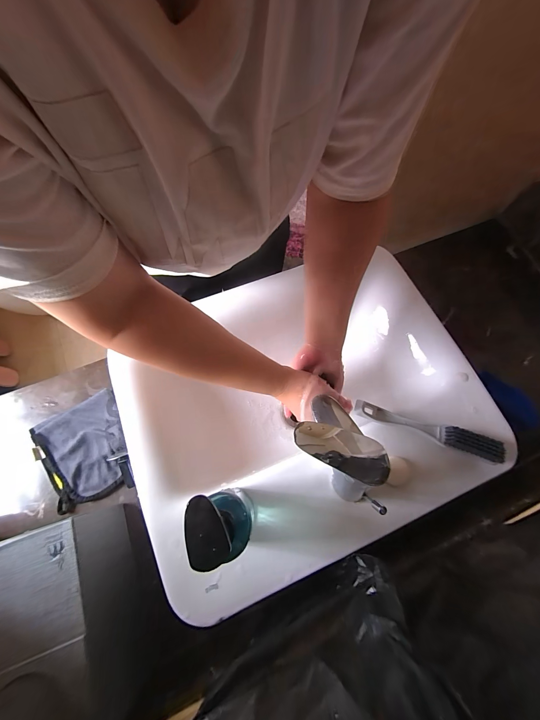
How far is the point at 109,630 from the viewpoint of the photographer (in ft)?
1.134

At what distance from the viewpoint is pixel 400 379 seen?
50.5cm

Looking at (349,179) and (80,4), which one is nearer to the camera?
(80,4)

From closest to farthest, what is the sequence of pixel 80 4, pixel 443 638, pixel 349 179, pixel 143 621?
pixel 80 4
pixel 443 638
pixel 349 179
pixel 143 621

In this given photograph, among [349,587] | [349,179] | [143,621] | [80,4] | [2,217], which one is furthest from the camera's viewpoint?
[143,621]

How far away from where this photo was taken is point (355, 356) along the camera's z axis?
550mm

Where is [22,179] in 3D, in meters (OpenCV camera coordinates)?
(-0.144, -0.105, 0.162)

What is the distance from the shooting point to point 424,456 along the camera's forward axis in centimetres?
40.4

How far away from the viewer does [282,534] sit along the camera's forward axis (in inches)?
14.70

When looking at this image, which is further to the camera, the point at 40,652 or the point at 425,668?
the point at 40,652

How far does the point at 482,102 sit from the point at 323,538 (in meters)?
0.905

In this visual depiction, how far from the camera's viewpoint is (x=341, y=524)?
376mm

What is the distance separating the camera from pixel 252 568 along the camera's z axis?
358 millimetres

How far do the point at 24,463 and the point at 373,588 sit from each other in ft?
4.155

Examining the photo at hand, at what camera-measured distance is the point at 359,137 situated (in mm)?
236

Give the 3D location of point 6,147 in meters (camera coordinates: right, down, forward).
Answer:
(-0.136, -0.110, 0.144)

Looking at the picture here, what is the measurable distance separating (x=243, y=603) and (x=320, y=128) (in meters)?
0.508

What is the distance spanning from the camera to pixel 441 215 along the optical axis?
29.82 inches

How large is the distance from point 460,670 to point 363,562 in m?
0.182

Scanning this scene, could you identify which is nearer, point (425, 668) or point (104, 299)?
point (425, 668)

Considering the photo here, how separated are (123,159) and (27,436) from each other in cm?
132.0

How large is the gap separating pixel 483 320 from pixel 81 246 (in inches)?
28.80

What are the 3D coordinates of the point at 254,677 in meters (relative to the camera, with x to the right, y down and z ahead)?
(-0.016, 0.318, 0.278)
